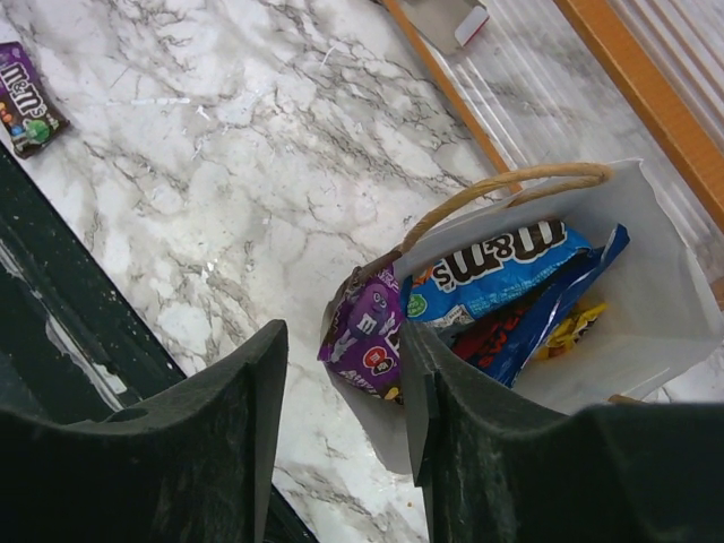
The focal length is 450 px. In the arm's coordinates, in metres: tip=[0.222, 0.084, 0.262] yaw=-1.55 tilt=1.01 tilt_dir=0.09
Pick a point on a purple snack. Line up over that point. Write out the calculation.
Purple snack: at (368, 334)
Going straight down, the gripper lands at: (355, 328)
Error right in the picture ≈ 0.005 m
Error up in the picture ≈ -0.002 m
Picture right, in the arm's axes = (cos(yaw), sin(yaw)) = (cos(-1.55), sin(-1.55)) = (0.021, -1.000)
Picture up, in the arm's axes = (-sin(yaw), cos(yaw)) = (1.000, 0.021)
Move = error right × picture right + error up × picture up = 0.005 × (0.021, -1.000) + (-0.002) × (1.000, 0.021) = (-0.002, -0.005) m
Target = tip + move = (0.222, 0.084) + (-0.002, -0.005) = (0.220, 0.079) m
Length of the move = √((-0.002)² + (-0.005)²) = 0.005 m
Lined up before moving (within 0.02 m)? 0.005 < 0.02, so yes
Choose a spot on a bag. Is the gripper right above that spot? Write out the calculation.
Bag: at (668, 306)
Going straight down, the gripper lands at: (355, 328)
Error right in the picture ≈ 0.142 m
Error up in the picture ≈ 0.009 m
Picture right, in the arm's axes = (cos(yaw), sin(yaw)) = (cos(-1.55), sin(-1.55)) = (0.021, -1.000)
Picture up, in the arm's axes = (-sin(yaw), cos(yaw)) = (1.000, 0.021)
Move = error right × picture right + error up × picture up = 0.142 × (0.021, -1.000) + 0.009 × (1.000, 0.021) = (0.012, -0.142) m
Target = tip + move = (0.222, 0.084) + (0.012, -0.142) = (0.234, -0.058) m
Length of the move = √(0.012² + (-0.142)²) = 0.143 m
Lined up (within 0.02 m)? 0.143 ≥ 0.02, so no
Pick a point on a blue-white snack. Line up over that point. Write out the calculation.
Blue-white snack: at (509, 272)
Going straight down, the gripper lands at: (355, 328)
Error right in the picture ≈ 0.079 m
Error up in the picture ≈ 0.031 m
Picture right, in the arm's axes = (cos(yaw), sin(yaw)) = (cos(-1.55), sin(-1.55)) = (0.021, -1.000)
Picture up, in the arm's axes = (-sin(yaw), cos(yaw)) = (1.000, 0.021)
Move = error right × picture right + error up × picture up = 0.079 × (0.021, -1.000) + 0.031 × (1.000, 0.021) = (0.033, -0.078) m
Target = tip + move = (0.222, 0.084) + (0.033, -0.078) = (0.255, 0.006) m
Length of the move = √(0.033² + (-0.078)²) = 0.085 m
Lined up before moving (within 0.02 m)? 0.085 ≥ 0.02, so no
